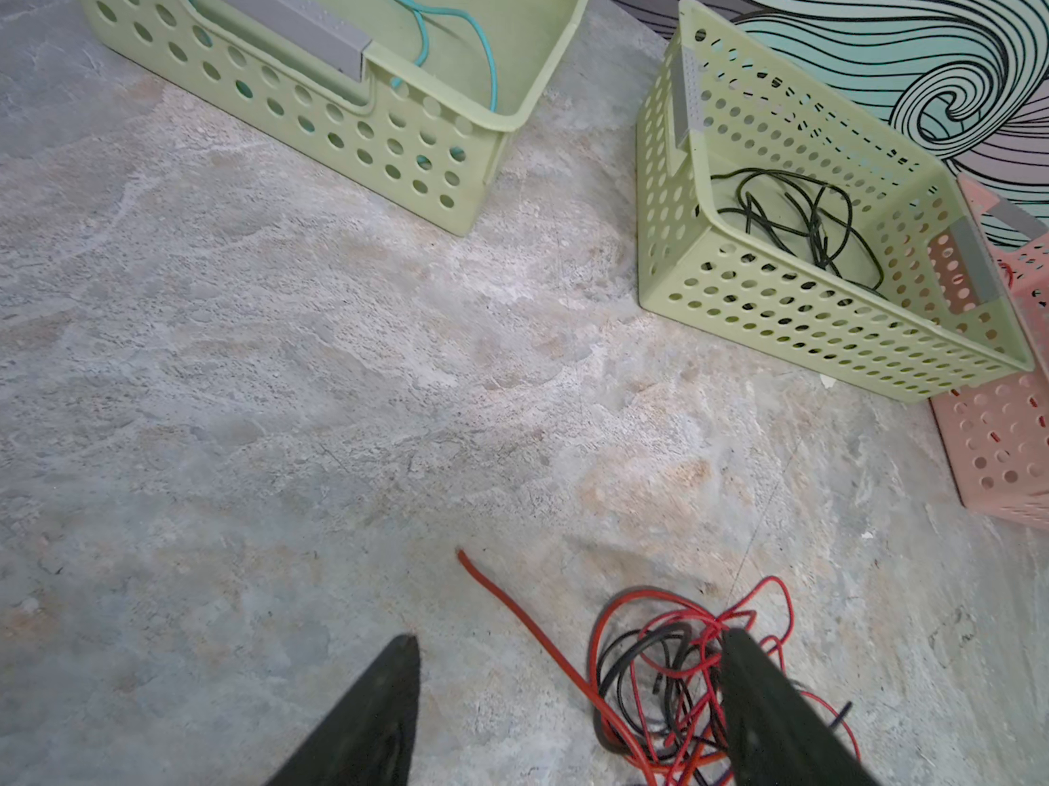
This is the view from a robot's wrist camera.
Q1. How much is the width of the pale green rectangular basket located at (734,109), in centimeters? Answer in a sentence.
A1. In reality, the pale green rectangular basket located at (734,109) is 30.4 cm wide.

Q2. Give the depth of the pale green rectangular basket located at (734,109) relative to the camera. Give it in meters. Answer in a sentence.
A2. The range from the camera to the pale green rectangular basket located at (734,109) is 0.382 m.

